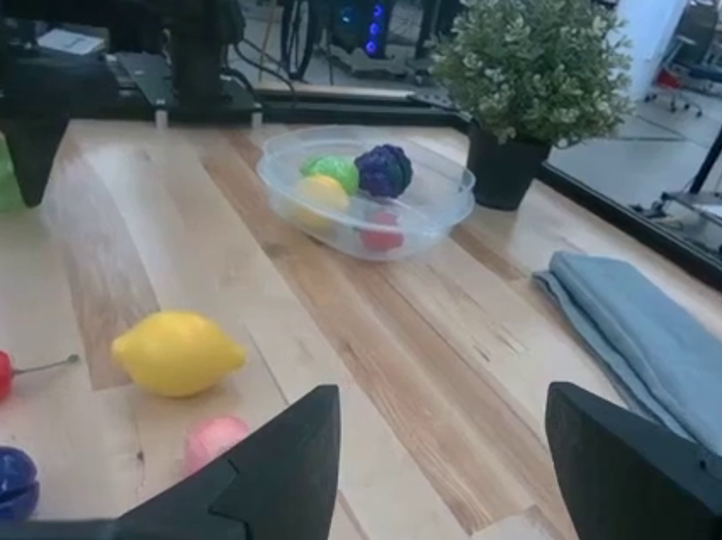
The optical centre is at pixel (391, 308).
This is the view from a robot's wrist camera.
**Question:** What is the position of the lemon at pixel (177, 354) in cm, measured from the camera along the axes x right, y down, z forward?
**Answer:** (-10.3, 2.2, 26.3)

